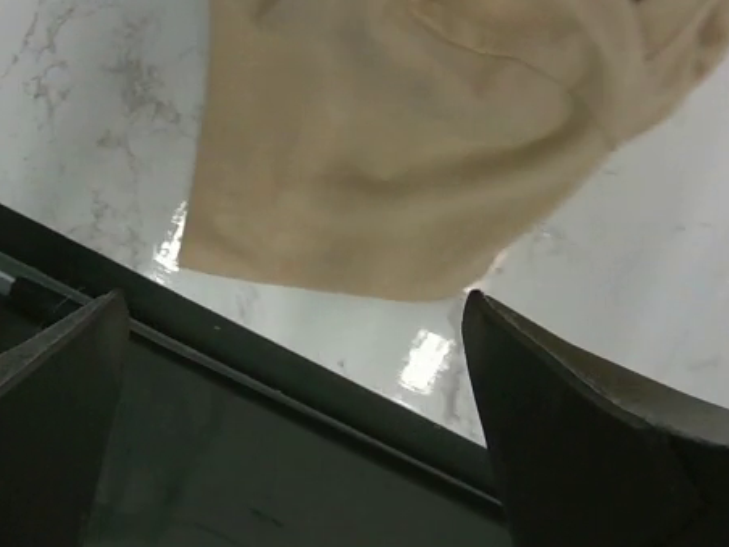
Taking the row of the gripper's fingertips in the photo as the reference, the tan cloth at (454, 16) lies above it.
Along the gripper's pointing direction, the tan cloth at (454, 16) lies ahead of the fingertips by 8.8 centimetres.
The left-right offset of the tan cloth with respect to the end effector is 4.8 centimetres right.
